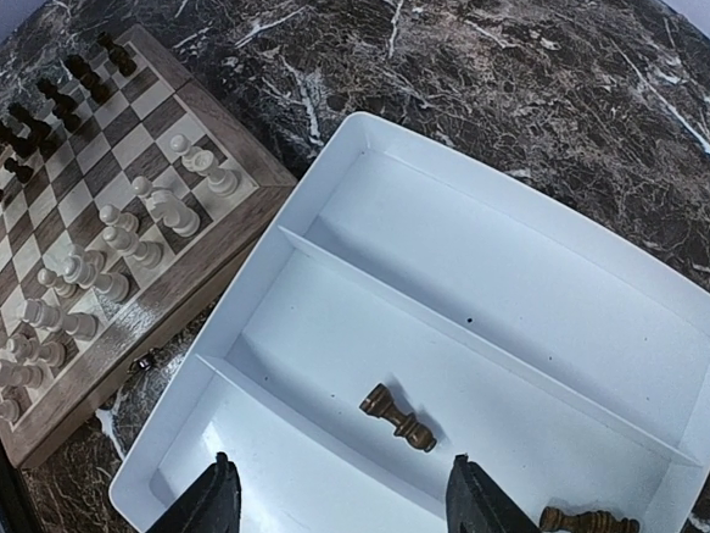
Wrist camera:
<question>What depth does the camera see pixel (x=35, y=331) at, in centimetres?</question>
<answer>23.1cm.</answer>
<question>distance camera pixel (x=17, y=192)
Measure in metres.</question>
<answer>0.279m.</answer>
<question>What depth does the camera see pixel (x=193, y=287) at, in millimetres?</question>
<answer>223mm.</answer>
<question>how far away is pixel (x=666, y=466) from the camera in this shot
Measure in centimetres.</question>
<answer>17.2cm.</answer>
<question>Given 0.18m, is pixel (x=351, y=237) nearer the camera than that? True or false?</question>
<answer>False.</answer>
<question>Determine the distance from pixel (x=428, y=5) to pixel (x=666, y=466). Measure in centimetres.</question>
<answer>37.0cm.</answer>
